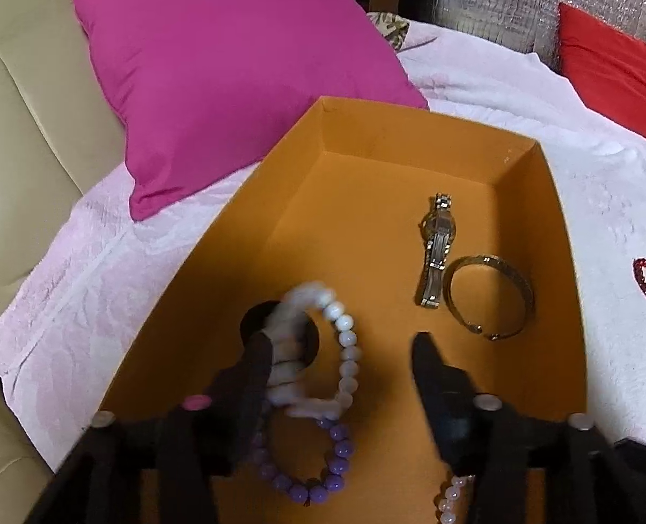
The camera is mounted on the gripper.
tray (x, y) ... (549,245)
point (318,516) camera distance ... 125 millimetres
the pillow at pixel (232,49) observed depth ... 244 millimetres
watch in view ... true
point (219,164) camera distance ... 279 millimetres
